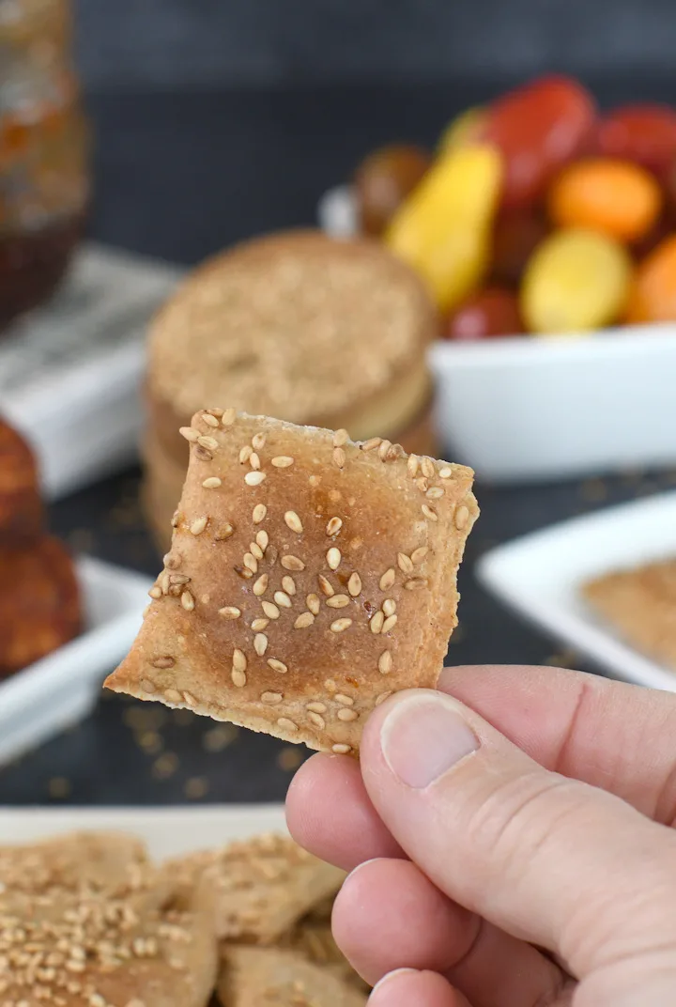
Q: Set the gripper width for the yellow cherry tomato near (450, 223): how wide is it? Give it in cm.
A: 2.3 centimeters
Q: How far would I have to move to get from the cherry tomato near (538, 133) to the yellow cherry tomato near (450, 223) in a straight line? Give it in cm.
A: 3.9 centimeters
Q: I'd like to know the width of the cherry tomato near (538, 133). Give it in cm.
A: 2.5 centimeters
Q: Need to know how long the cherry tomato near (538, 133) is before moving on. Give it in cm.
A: 3.6 centimeters
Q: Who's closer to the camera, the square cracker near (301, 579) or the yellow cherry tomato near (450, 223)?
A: the square cracker
